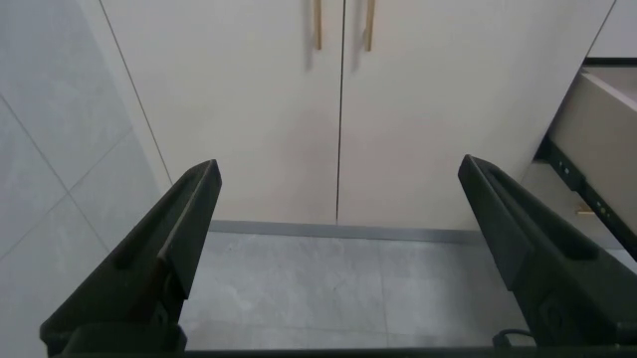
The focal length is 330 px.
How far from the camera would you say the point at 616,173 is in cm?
51.0

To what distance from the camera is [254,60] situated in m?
0.585

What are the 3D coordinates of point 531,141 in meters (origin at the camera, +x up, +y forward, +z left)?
(0.085, 0.669, -0.446)

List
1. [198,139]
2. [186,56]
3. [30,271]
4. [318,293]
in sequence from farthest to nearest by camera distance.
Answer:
[318,293], [198,139], [186,56], [30,271]

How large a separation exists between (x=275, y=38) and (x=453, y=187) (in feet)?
1.700

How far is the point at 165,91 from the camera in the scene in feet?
2.075

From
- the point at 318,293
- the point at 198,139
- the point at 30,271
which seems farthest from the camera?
the point at 318,293

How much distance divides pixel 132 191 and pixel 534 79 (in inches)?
32.28

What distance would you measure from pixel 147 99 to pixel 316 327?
635mm

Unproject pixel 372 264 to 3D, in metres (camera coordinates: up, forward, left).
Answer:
(-0.230, 0.925, -0.159)

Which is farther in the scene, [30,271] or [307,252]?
[307,252]

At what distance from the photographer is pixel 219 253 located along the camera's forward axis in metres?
0.951

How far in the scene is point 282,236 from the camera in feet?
3.247

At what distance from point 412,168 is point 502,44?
0.971 ft

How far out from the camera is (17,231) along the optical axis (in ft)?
1.441

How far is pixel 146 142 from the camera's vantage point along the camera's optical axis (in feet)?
2.342

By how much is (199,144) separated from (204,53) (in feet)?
0.682

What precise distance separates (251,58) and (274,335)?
62.3 centimetres

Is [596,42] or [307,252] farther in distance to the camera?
[307,252]

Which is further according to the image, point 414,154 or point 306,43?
point 414,154

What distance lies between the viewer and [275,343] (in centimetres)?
76.0

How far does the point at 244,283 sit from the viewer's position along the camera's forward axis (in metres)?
0.884

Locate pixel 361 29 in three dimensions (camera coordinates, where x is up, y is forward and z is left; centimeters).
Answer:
(25.6, 54.2, -7.5)
